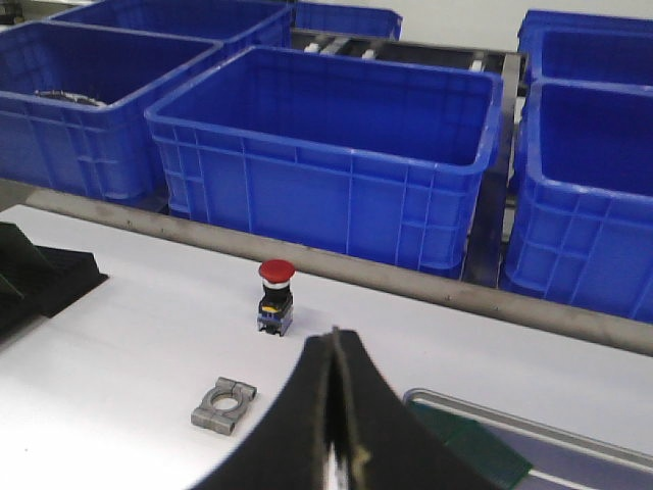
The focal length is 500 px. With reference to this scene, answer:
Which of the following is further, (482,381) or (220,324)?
(220,324)

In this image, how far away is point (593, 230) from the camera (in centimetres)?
52.1

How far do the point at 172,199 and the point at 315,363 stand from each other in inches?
25.48

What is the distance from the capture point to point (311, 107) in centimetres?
87.9

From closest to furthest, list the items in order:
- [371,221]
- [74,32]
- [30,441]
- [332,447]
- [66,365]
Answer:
[332,447], [30,441], [66,365], [371,221], [74,32]

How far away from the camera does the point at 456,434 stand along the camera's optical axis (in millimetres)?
443

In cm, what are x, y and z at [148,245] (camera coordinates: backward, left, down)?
(-70.7, 24.5, 1.7)

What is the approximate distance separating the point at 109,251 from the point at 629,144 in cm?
75.8

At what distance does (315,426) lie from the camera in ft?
0.251

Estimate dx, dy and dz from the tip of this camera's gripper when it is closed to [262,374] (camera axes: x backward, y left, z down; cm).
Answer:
(-38.2, 6.3, 10.7)

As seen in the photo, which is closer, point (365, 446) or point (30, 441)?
point (365, 446)

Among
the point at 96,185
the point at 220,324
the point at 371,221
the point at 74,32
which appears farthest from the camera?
the point at 74,32

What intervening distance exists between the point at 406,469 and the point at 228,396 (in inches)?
16.95

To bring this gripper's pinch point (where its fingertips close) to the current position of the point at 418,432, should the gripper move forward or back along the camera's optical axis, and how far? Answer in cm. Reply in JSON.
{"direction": "back", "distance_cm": 4.2}

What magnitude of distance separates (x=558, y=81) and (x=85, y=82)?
87.6 centimetres

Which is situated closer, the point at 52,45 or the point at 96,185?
the point at 96,185

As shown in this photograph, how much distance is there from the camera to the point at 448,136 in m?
0.823

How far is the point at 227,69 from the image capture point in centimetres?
80.0

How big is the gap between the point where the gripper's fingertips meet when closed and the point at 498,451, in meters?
0.378

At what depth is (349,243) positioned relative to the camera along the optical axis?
0.638 meters

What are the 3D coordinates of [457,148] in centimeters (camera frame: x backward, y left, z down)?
(-82.8, -22.0, -13.9)

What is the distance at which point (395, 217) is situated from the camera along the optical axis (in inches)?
23.36

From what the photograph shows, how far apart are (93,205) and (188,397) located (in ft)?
1.315

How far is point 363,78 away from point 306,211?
307 mm

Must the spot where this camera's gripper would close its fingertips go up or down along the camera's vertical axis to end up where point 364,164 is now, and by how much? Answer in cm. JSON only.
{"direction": "up", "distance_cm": 10.9}

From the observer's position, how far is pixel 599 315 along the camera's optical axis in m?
0.565

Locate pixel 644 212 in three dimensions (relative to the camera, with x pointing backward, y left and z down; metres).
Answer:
(-0.491, -0.310, -0.020)
